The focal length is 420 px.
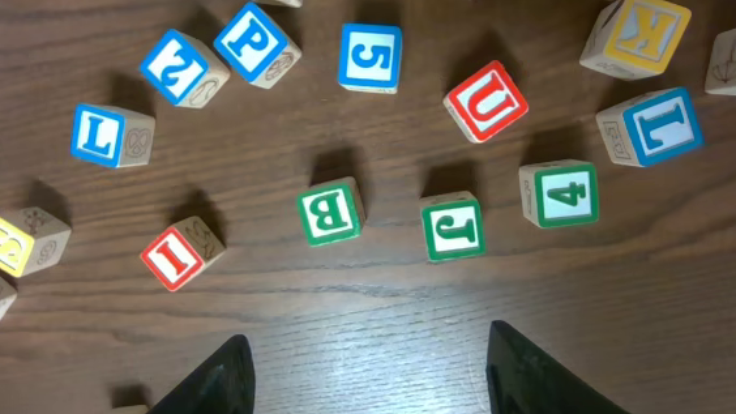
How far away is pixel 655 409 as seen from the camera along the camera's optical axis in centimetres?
26.0

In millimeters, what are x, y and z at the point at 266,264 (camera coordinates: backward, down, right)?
(-268, 37, -64)

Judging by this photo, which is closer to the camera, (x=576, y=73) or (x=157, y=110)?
(x=576, y=73)

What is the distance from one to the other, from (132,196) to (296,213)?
0.11 metres

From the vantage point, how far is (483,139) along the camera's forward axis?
214 mm

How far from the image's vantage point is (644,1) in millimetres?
197

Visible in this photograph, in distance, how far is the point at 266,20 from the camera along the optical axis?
0.21m

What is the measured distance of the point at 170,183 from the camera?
0.869 feet

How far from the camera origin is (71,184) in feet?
0.89

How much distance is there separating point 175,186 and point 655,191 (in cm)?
28.5

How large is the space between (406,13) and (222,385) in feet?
0.72

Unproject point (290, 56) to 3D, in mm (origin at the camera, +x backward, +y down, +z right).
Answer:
(-231, -82, -43)

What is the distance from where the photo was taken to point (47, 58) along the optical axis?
25.9 centimetres

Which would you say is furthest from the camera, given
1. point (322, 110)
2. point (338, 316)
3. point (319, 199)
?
point (338, 316)

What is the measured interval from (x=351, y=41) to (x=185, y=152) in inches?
4.96

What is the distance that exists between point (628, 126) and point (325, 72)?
0.16 metres

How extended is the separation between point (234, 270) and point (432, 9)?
0.20 metres

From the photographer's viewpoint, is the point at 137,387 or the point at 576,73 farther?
the point at 137,387

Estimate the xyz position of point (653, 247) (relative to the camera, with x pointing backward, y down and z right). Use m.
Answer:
(-0.244, 0.023, 0.164)

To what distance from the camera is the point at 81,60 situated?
10.12 inches

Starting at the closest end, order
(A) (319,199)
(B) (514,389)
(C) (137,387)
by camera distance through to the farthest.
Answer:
(B) (514,389)
(A) (319,199)
(C) (137,387)

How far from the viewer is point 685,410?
25.9 cm
